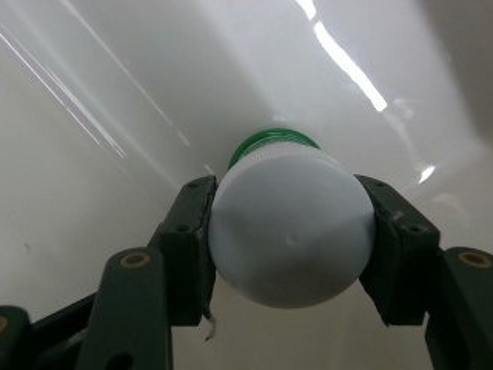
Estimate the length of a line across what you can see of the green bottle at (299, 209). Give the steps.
True size ≈ 4.0 cm
Edge pixels: (245, 295), (332, 159)
Size in pixels = sqrt((332 - 245)^2 + (295 - 159)^2) = 161 px
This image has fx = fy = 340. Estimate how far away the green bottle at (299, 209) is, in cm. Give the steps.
Depth = focal length * true size / size in pixels = 340 * 4.0 / 161 = 8.4 cm
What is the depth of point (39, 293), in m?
0.16
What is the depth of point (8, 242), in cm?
14.6
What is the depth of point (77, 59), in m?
0.12
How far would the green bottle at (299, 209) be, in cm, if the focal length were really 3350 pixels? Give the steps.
Depth = focal length * true size / size in pixels = 3350 * 4.0 / 161 = 83.2 cm
